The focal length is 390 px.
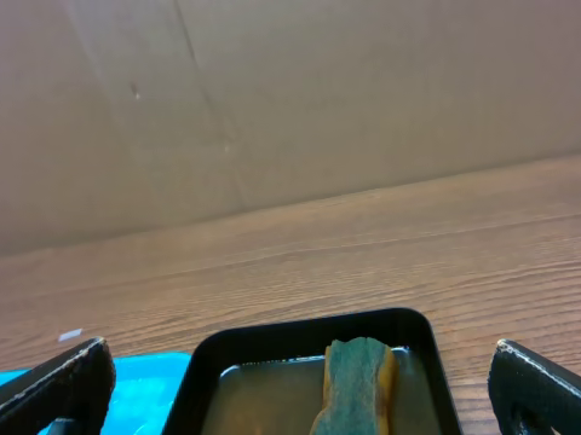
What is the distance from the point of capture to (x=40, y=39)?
0.557 metres

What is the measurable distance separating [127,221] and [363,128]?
1.434 ft

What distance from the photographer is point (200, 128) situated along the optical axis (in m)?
0.603

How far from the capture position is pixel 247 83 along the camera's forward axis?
56.5 centimetres

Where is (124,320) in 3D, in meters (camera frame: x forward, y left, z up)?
(0.462, 0.194, -0.121)

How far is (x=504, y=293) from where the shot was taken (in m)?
0.351

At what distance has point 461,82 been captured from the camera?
21.13 inches

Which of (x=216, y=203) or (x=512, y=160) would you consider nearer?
(x=512, y=160)

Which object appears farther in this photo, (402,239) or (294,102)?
(294,102)

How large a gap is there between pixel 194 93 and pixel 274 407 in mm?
449

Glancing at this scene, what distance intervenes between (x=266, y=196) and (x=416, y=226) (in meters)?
0.260

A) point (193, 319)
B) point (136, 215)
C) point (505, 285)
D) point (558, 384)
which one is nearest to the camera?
point (558, 384)

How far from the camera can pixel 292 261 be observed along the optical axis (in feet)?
1.602

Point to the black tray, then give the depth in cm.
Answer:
[303, 387], 31.0 cm

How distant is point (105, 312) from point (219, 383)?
23.0 centimetres

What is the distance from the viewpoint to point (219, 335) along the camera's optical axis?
33.1 centimetres

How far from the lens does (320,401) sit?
0.964 ft

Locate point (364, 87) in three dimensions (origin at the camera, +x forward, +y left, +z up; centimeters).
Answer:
(55.3, -10.6, 18.4)
